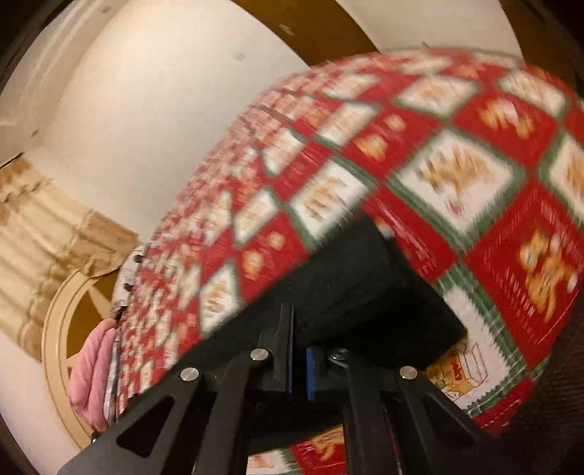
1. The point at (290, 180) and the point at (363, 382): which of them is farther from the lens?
In terms of distance to the camera, between the point at (290, 180) and the point at (363, 382) the larger belongs to the point at (290, 180).
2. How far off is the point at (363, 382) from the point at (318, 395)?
The distance of the point at (318, 395) from the point at (363, 382) is about 0.6in.
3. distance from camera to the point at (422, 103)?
The camera's distance to the point at (422, 103) comes out to 7.2in.
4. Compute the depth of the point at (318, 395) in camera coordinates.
The z-distance from the camera to the point at (318, 395) is 2.5in.
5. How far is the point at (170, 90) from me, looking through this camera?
The camera depth at the point at (170, 90) is 59.5in.
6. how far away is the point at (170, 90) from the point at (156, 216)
The real-world distance between the point at (156, 216) and the point at (170, 90) is approximately 54.8in.
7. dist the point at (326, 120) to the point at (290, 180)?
As the crow flies, the point at (326, 120) to the point at (290, 180) is 5.2in.
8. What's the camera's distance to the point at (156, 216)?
The point at (156, 216) is at a depth of 85.5in.
